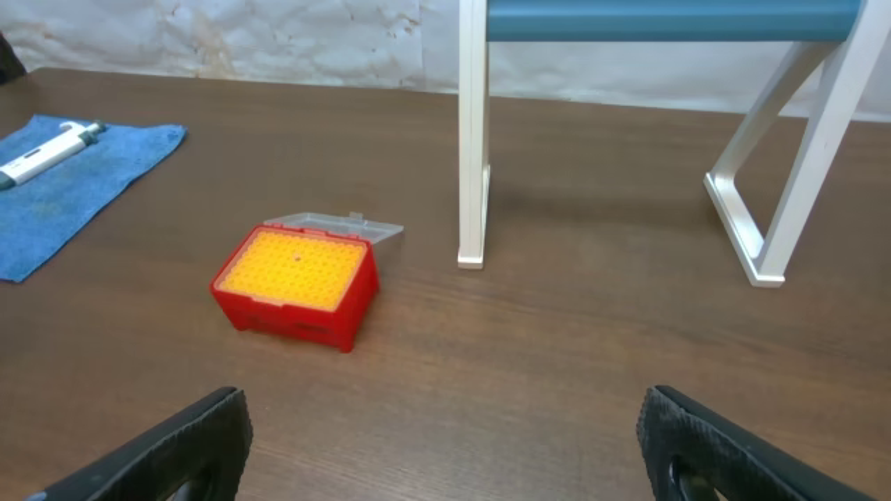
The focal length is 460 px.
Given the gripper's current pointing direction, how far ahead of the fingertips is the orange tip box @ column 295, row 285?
Around 25.2 centimeters forward.
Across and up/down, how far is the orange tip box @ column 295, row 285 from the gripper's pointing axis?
Move 13.0 centimeters to the left and 13.4 centimeters down.
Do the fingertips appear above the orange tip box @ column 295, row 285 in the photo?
No.
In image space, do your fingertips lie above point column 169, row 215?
No.
